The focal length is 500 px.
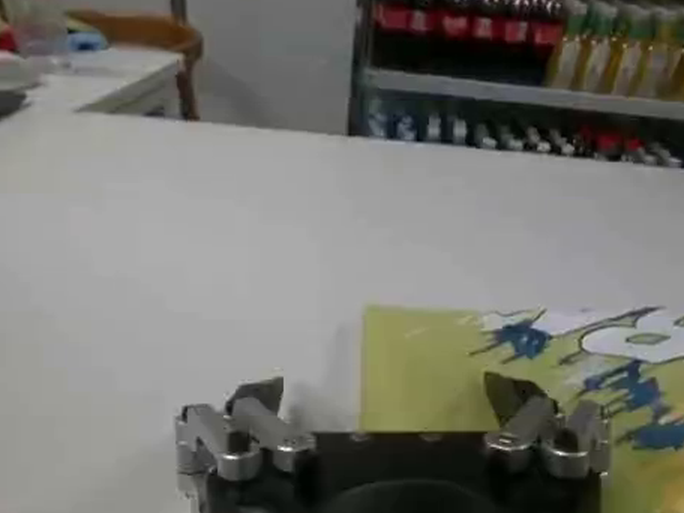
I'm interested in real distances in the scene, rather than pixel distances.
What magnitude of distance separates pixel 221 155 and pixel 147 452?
1.161ft

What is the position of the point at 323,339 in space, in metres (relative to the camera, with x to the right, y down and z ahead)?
(-0.010, 0.047, 0.279)

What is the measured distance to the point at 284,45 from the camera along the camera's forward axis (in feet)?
5.75

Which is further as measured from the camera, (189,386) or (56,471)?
(189,386)

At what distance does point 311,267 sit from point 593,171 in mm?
375

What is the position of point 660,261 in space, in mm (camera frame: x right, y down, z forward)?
(253, 4, 382)

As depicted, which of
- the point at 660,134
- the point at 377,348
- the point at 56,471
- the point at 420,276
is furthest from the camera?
the point at 660,134

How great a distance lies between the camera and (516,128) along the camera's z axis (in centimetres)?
142.6

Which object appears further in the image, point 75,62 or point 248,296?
point 75,62

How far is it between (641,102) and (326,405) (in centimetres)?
130.2

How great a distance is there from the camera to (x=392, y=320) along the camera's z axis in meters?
0.29

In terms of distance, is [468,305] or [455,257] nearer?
[468,305]

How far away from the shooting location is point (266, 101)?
186.2 centimetres

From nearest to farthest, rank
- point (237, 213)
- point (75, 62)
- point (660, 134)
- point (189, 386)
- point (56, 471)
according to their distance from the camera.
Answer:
point (56, 471)
point (189, 386)
point (237, 213)
point (75, 62)
point (660, 134)

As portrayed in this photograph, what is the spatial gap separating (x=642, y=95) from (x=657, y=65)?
7.3cm

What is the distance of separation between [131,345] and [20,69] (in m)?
0.57

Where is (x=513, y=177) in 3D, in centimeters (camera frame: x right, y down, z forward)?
(17.7, -8.1, 50.7)

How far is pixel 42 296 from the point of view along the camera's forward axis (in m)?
0.29

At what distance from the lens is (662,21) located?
3.762 feet

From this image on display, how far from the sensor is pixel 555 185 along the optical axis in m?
0.50

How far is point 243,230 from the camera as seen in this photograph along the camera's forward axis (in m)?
0.38

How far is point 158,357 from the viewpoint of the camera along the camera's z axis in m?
0.26

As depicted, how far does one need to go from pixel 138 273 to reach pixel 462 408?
0.22 metres
